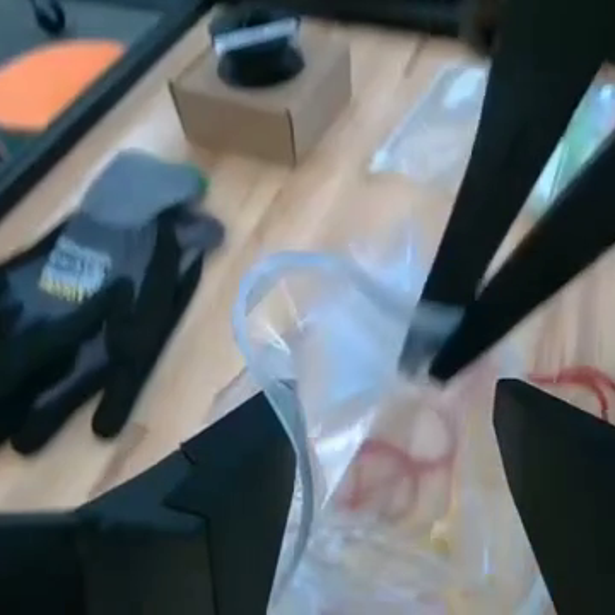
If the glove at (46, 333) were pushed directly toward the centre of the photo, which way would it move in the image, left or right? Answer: right
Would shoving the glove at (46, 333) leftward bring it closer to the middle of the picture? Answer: no
